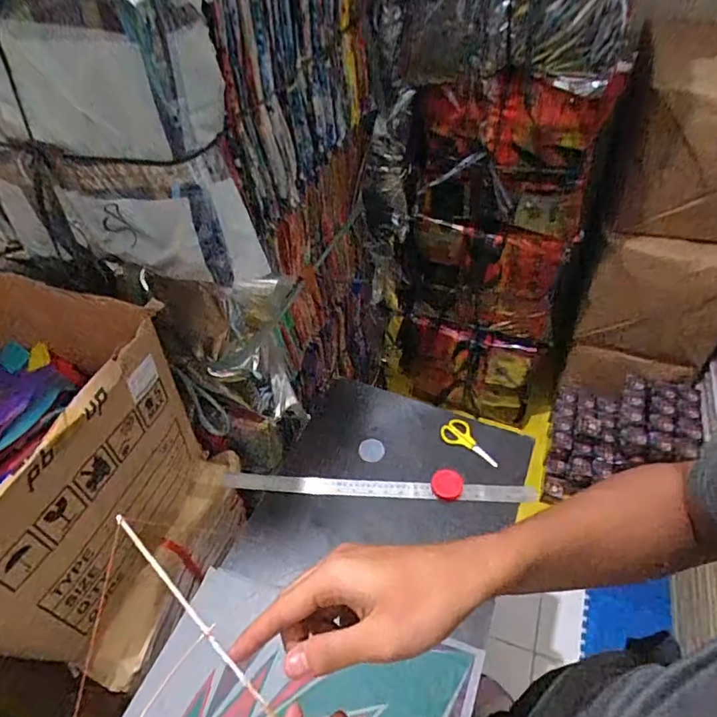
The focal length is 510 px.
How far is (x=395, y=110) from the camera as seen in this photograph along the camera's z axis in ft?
4.128

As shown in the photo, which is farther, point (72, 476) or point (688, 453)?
point (688, 453)

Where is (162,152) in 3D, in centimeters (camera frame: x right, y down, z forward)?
(-23.0, -24.1, 60.4)

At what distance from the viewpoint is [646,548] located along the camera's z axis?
377 mm

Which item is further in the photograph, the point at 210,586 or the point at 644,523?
the point at 210,586

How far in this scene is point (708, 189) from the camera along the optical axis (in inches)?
45.01

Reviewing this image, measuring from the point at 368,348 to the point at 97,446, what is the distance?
91.1 centimetres

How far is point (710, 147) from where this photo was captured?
105.7 cm

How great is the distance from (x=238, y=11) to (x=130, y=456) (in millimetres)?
609

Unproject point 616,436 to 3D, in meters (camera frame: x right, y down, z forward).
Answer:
(0.741, 0.223, 1.482)

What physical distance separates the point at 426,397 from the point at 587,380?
525 millimetres

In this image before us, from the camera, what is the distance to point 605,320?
144.2 centimetres

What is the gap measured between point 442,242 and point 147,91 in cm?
90.8

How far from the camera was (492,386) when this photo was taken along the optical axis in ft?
5.519

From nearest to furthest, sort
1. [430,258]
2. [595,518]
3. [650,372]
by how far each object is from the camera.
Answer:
[595,518], [430,258], [650,372]

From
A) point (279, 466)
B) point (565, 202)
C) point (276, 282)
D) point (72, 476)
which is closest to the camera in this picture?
point (72, 476)

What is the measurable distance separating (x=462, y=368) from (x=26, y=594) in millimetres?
1302

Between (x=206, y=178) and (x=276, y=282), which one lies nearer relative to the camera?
(x=206, y=178)

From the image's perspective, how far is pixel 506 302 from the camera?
1423 mm

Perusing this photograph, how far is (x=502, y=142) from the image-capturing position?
1.048 metres

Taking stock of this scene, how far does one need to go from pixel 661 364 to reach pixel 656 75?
0.794 metres

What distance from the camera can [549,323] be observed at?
1466mm

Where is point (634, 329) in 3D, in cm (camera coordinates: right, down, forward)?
(77.2, -8.1, 143.9)
